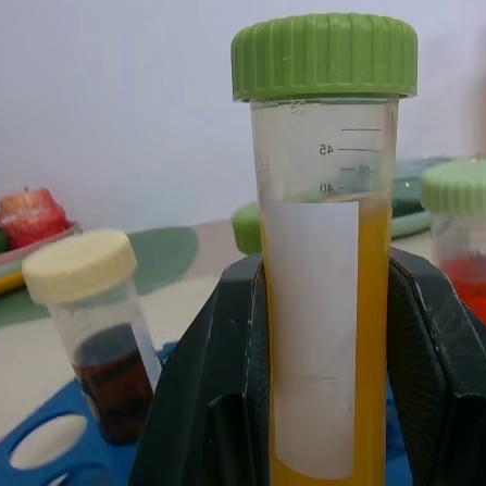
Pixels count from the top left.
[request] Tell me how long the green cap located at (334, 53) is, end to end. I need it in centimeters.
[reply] About 3.2 cm.
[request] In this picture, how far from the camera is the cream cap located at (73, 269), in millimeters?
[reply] 136 mm.
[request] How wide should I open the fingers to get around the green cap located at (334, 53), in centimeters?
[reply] Around 1.2 cm, I'd say.
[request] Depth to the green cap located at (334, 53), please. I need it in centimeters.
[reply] Roughly 6.5 cm.
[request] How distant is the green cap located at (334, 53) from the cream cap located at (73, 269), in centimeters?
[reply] About 11.0 cm.
